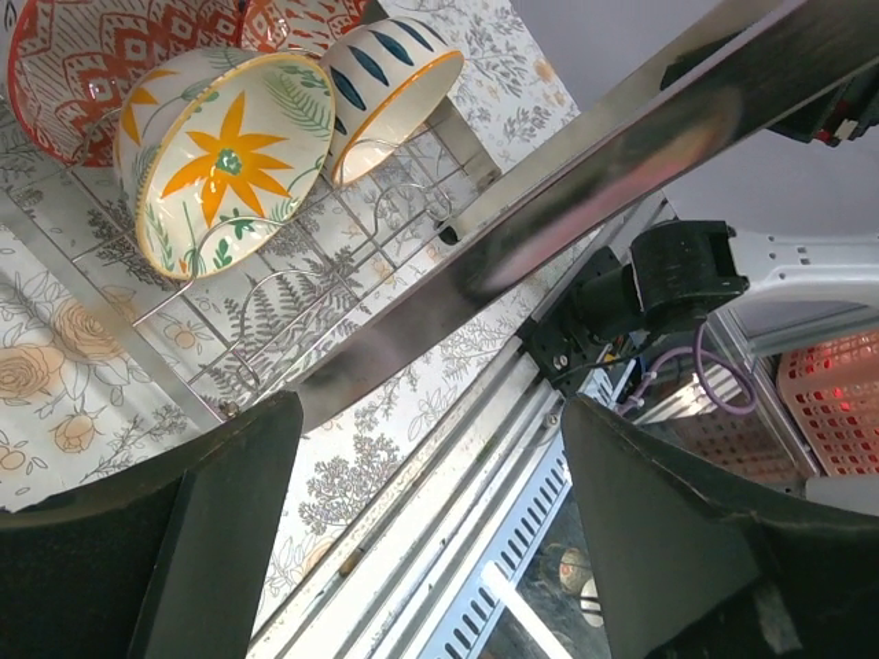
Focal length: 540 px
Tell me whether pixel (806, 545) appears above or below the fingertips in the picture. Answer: below
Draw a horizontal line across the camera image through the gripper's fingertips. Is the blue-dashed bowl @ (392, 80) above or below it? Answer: above
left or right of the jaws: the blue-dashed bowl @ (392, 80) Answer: left
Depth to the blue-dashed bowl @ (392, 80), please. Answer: approximately 0.287 metres
